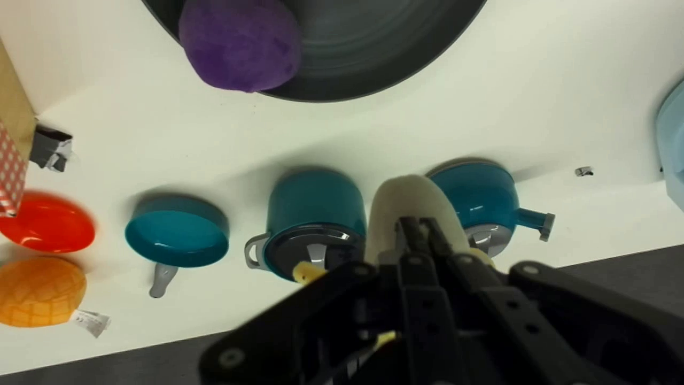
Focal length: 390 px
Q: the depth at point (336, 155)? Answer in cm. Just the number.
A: 40.7
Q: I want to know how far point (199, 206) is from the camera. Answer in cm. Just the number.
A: 42.5
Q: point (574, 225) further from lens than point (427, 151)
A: Yes
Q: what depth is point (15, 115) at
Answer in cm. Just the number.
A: 30.9
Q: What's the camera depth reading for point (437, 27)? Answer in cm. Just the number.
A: 29.8
